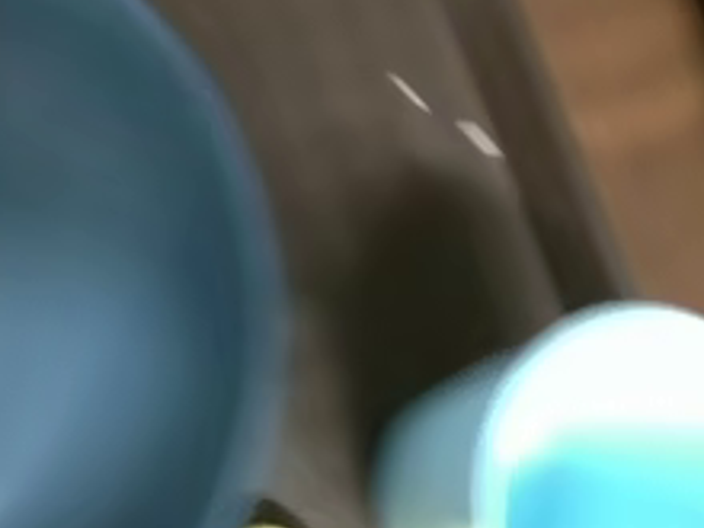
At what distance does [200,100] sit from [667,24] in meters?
0.176

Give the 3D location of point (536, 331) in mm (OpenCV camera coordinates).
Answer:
(50, 19, 299)

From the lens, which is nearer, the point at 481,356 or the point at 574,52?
the point at 481,356

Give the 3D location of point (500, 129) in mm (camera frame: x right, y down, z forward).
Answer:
(42, -39, 307)

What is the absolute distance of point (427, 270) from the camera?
291 mm

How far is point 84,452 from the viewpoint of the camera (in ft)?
0.802

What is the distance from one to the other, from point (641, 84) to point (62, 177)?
0.179 m

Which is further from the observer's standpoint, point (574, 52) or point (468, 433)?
point (574, 52)

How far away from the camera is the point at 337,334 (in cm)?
27.9

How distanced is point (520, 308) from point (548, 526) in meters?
0.061

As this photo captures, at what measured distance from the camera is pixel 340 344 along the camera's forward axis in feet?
0.915

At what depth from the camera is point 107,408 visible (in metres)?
0.247

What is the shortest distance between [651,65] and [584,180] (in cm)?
4.7

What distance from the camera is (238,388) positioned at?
0.220m

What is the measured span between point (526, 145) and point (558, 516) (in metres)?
0.105

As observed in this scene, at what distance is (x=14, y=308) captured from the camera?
25.0 cm

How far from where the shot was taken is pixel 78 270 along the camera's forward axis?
10.03 inches

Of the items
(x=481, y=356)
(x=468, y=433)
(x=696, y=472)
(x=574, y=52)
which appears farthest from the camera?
(x=574, y=52)

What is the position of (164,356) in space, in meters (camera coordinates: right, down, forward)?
(-0.044, 0.022, 0.241)

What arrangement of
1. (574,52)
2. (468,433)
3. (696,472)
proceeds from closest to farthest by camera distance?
(468,433) → (696,472) → (574,52)

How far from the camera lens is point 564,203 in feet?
1.014

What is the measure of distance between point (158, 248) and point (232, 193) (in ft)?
0.097

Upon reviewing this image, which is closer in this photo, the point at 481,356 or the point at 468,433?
the point at 468,433
